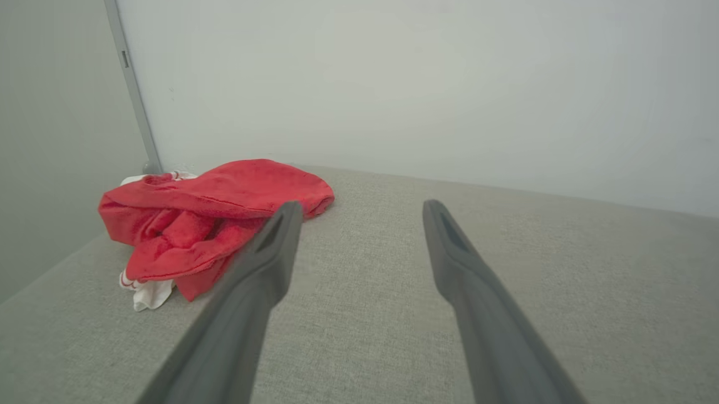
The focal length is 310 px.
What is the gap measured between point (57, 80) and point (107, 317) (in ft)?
1.94

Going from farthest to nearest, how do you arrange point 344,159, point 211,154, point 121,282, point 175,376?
1. point 211,154
2. point 344,159
3. point 121,282
4. point 175,376

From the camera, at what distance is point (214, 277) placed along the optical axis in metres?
0.28

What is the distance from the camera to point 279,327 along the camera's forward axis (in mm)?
247

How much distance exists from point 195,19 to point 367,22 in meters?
0.37

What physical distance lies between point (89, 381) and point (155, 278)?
78 millimetres

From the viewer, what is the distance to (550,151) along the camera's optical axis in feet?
1.98

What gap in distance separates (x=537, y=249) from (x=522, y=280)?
59mm

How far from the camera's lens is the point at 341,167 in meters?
0.73

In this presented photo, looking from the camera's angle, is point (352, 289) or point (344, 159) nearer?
point (352, 289)

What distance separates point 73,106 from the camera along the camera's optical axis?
0.62 metres

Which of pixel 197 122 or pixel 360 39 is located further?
pixel 197 122

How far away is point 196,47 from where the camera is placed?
0.67 m

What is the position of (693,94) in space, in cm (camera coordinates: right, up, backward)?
(60.6, 19.5, -49.5)

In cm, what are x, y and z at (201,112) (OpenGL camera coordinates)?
(-38.5, 21.9, -74.8)

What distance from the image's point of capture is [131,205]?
0.28 metres

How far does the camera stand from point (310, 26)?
0.60m

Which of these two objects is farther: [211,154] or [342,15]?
[211,154]

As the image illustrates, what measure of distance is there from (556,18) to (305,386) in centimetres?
64.9

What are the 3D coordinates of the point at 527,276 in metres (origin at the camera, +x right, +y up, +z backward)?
(0.159, -0.071, -0.287)

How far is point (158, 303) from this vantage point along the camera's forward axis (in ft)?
0.88

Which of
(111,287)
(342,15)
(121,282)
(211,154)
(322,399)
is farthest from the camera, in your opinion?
(211,154)

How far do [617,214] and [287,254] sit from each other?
48.6 centimetres
